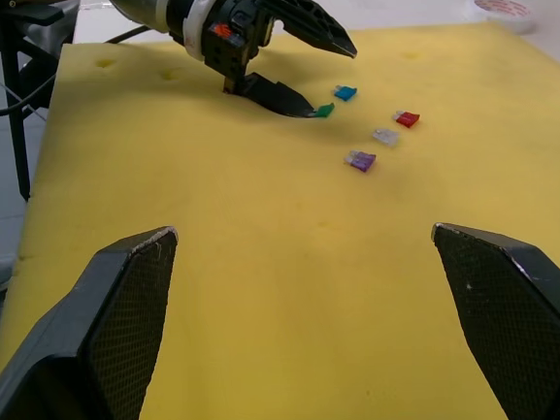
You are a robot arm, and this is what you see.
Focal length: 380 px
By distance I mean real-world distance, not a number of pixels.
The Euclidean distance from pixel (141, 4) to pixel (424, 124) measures 9.6 inches.
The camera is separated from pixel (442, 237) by 4.0 inches.
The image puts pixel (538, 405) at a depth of 2.6 inches.
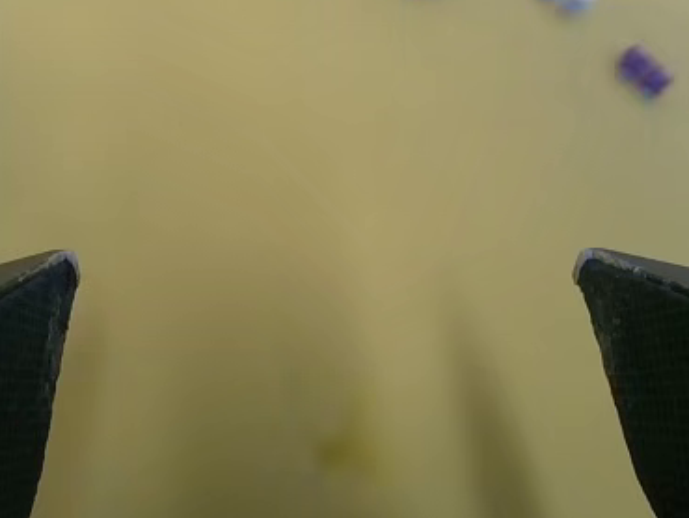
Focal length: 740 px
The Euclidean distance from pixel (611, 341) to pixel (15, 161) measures 4.4 inches.
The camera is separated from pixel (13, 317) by 3.0 inches.
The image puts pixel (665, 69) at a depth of 11.0 inches.
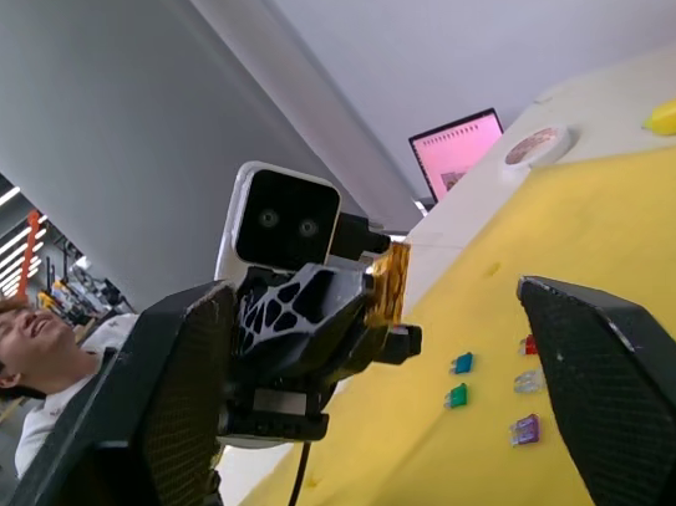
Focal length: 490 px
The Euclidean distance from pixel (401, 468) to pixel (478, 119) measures 35.6 inches.
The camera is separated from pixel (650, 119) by 20.0 inches.
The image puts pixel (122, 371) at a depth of 2.6 inches.
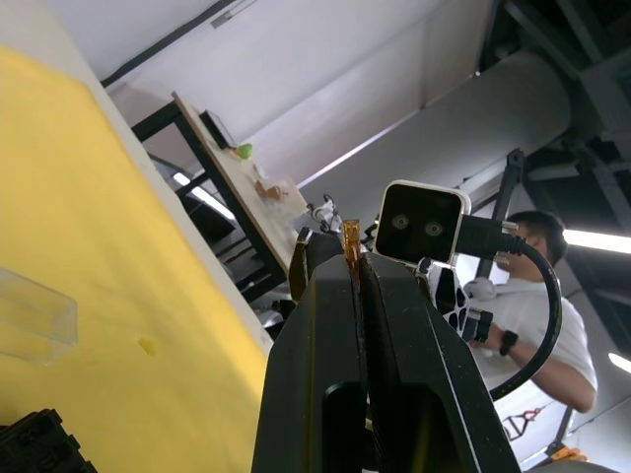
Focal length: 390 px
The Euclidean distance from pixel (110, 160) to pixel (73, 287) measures 11.3 inches.
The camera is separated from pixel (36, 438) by 6.3 inches.
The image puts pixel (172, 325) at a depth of 14.8 inches.
